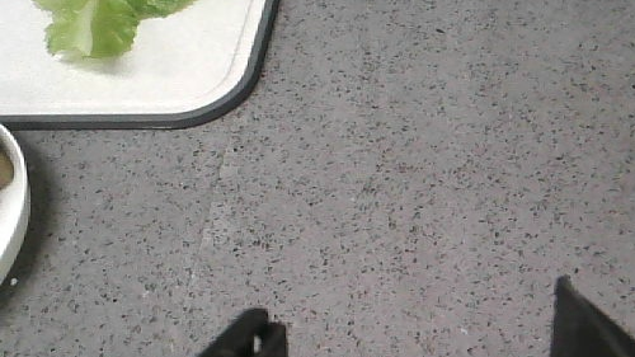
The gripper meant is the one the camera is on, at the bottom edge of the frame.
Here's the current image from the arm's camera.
Estimate the gripper-frame move that brings the fingertips to the plate at 193,62. In centimeters, please. -> left: 13.6 cm / up: 0.1 cm / forward: 29.4 cm
